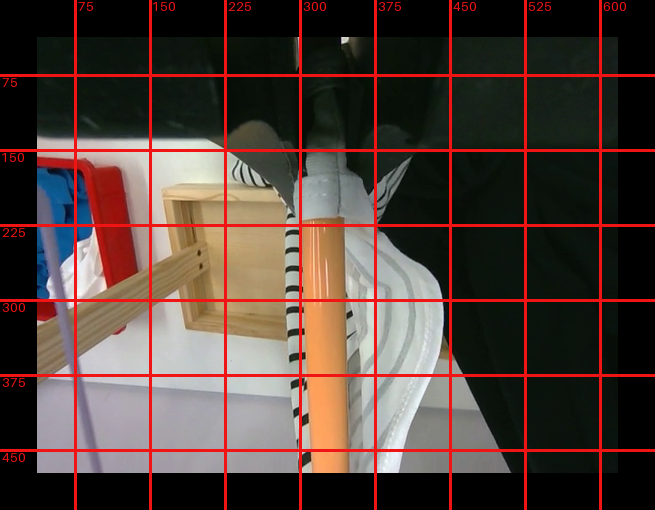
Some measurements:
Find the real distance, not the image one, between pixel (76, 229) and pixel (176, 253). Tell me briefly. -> As the crow flies, pixel (76, 229) to pixel (176, 253) is 25.0 centimeters.
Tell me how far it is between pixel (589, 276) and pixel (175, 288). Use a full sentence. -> The vector from pixel (589, 276) to pixel (175, 288) has a length of 48.9 centimeters.
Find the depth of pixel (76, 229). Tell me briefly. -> Pixel (76, 229) lies at roughly 63.2 centimeters from the camera.
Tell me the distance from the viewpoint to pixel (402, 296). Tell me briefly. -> The camera sees pixel (402, 296) at a depth of 12.0 centimeters.
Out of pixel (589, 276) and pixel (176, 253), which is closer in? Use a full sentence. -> Comparing pixel (589, 276) and pixel (176, 253), the smaller distance from the camera belongs to pixel (589, 276).
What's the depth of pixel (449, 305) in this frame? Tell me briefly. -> Judging by eye, pixel (449, 305) is 38.5 centimeters from the camera.
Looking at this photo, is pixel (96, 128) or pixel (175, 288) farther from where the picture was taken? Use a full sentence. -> Of pixel (96, 128) and pixel (175, 288), the camera is farther from pixel (175, 288).
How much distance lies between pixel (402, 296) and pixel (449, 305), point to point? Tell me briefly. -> From pixel (402, 296) to pixel (449, 305) it is 29.1 centimeters.
